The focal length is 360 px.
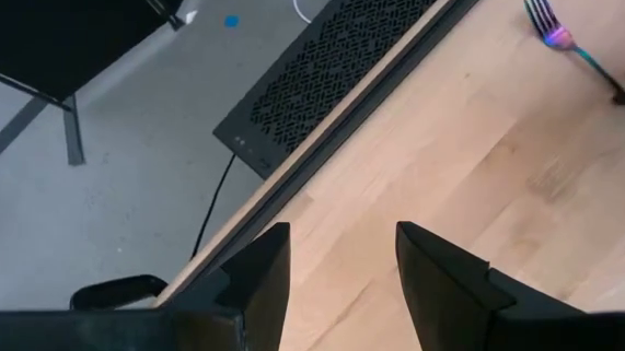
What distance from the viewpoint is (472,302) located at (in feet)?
0.213

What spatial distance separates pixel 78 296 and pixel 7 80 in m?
1.167

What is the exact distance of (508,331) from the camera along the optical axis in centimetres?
5.5

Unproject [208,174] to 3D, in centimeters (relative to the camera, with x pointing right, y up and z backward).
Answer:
(-37.1, 0.4, -127.3)

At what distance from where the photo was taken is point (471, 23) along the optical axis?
0.364 metres

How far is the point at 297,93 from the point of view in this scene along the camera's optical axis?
66.5 cm

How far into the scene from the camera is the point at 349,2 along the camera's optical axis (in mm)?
676

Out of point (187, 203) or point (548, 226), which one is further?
point (187, 203)

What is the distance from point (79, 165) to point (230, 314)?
1557 millimetres

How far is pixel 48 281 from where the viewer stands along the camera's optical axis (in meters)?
1.285

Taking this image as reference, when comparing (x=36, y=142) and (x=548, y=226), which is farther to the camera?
(x=36, y=142)

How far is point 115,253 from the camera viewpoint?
1.269 m

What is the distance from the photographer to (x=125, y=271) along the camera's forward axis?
4.109 ft

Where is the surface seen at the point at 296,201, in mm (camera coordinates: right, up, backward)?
(-17, -27, -361)

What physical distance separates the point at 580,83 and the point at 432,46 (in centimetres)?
14.8

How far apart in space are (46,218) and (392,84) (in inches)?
57.90

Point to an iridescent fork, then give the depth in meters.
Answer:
(563,37), 0.348 meters

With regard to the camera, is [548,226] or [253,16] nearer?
[548,226]
